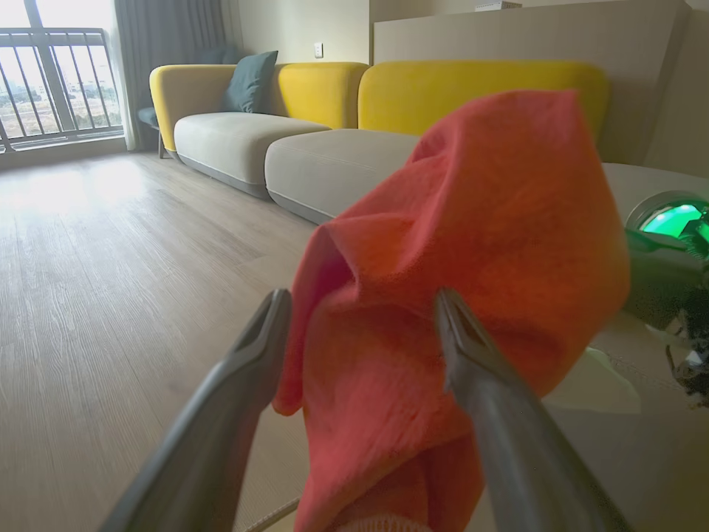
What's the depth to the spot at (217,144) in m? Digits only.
1.89
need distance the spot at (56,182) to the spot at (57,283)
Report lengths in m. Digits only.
1.42
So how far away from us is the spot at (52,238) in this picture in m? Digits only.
1.49
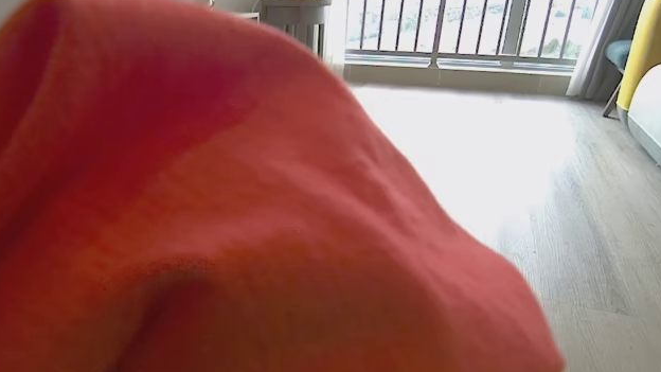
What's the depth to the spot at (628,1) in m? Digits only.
2.98
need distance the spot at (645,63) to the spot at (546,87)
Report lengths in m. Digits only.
0.87
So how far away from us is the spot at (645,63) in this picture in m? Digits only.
2.41
